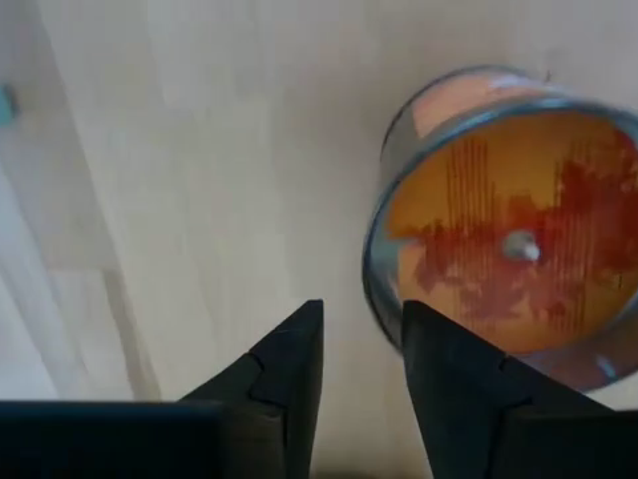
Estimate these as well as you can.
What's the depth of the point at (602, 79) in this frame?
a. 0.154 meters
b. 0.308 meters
a
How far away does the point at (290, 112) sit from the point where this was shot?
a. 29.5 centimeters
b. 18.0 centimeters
b
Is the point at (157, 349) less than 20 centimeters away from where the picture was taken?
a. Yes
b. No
b
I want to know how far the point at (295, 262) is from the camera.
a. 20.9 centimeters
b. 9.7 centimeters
a
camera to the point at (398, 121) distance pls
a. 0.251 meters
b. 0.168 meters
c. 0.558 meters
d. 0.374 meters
b
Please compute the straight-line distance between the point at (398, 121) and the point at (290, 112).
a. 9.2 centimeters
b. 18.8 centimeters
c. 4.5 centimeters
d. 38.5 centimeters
c
